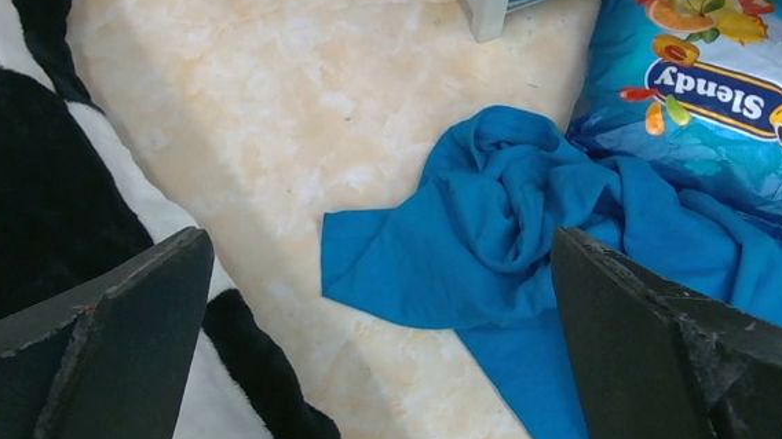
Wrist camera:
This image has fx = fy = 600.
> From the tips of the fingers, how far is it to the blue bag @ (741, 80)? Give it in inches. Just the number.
12.1
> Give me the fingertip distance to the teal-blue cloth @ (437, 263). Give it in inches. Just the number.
7.7
